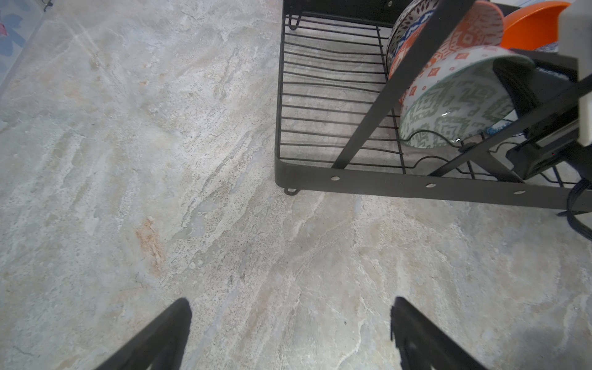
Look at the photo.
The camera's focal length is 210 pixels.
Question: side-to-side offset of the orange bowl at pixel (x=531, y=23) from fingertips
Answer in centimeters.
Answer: 30.0 centimeters to the right

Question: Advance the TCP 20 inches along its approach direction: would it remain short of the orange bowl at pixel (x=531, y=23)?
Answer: No

